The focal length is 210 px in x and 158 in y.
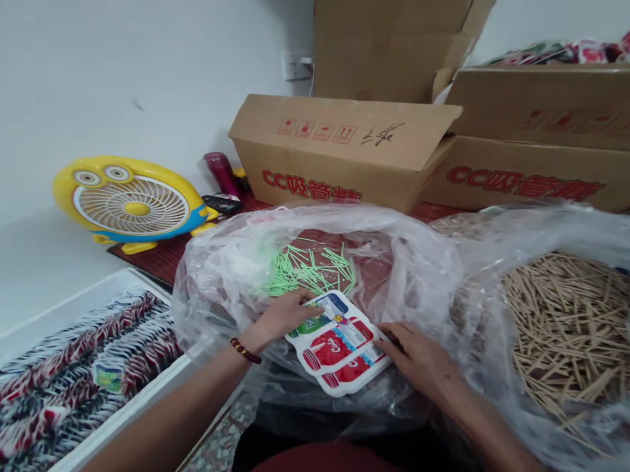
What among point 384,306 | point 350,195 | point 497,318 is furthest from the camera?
point 350,195

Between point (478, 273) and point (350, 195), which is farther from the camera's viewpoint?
point (350, 195)

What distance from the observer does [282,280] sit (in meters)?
0.451

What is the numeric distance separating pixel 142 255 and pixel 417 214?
0.804 metres

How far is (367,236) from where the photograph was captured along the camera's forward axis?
0.457 m

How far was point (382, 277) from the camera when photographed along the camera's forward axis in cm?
44.6

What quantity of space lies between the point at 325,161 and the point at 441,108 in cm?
21.3

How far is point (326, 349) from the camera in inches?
12.74

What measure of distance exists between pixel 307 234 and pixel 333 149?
0.924 feet

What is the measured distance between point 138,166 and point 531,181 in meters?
0.875

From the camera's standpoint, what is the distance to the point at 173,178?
453 mm

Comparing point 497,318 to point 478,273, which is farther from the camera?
point 478,273

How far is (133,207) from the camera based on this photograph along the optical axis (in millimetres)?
441

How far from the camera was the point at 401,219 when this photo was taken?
0.362 meters

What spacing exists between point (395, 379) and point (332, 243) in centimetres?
35.8

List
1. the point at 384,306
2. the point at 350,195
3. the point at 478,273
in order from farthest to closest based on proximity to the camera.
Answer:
the point at 350,195 → the point at 384,306 → the point at 478,273

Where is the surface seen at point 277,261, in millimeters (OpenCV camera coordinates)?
(-88, 81, 495)

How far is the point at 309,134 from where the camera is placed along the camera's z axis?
1.396 feet

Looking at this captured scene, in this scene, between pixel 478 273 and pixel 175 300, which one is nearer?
pixel 478 273

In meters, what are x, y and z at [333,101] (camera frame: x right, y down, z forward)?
(0.037, -0.349, 0.406)

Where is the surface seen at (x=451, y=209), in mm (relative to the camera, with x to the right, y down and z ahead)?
(451, -116, 678)

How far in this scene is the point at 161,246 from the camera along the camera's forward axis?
0.560 meters

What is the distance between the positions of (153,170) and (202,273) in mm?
297
